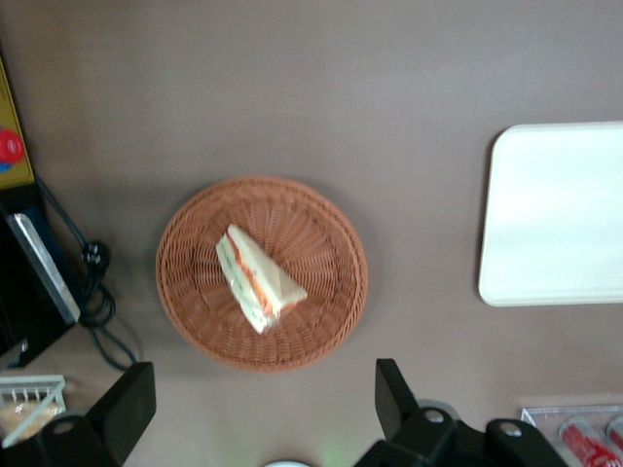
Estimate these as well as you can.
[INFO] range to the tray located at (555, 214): 54.3 cm
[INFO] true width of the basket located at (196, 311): 29.0 cm
